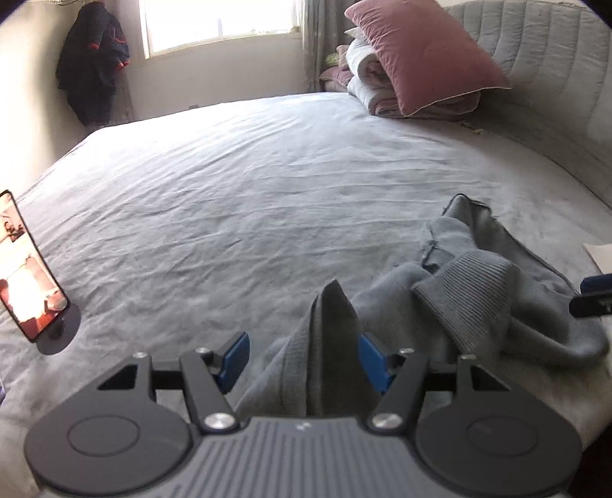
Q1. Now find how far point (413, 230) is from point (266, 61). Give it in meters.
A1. ~2.318 m.

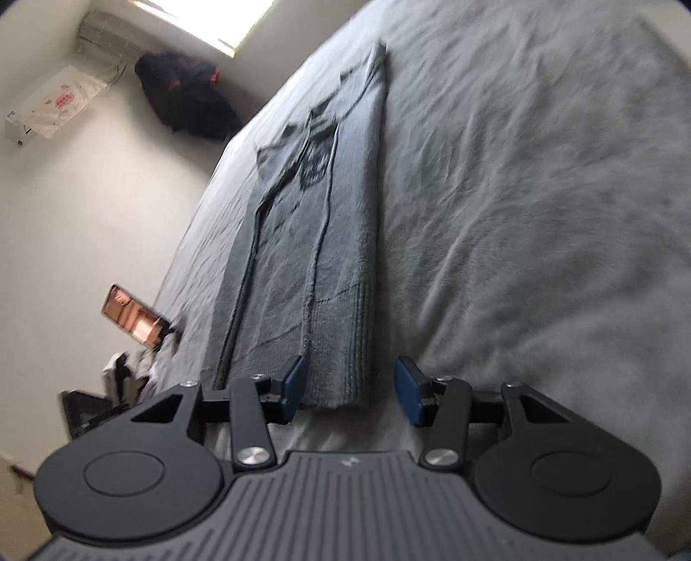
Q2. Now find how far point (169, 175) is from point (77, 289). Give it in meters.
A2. ~1.118 m.

